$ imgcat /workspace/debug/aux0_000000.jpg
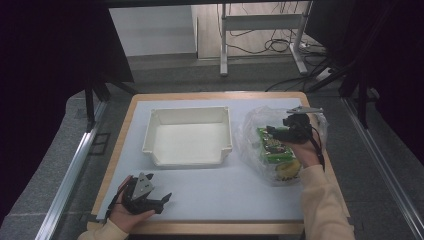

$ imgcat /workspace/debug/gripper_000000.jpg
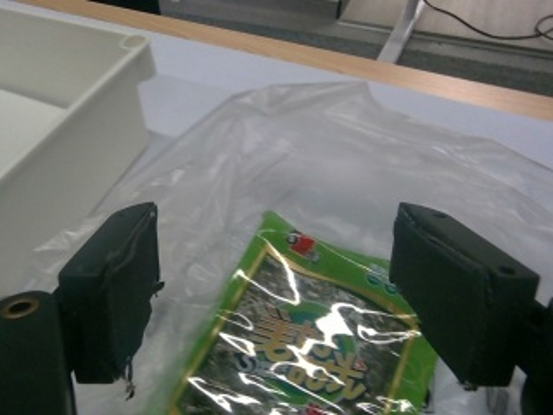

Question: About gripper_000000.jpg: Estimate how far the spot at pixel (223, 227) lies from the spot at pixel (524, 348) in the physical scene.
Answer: Approximately 7.0in.

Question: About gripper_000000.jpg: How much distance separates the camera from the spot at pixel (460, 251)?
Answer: Approximately 3.1in.

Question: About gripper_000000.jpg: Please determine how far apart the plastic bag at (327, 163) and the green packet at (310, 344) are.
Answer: Approximately 4.6in.

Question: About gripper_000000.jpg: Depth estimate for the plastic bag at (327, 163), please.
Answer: Approximately 9.6in.

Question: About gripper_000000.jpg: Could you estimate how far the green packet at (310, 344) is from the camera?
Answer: Approximately 7.0in.

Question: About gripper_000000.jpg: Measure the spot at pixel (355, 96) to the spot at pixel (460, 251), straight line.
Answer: Approximately 5.3in.

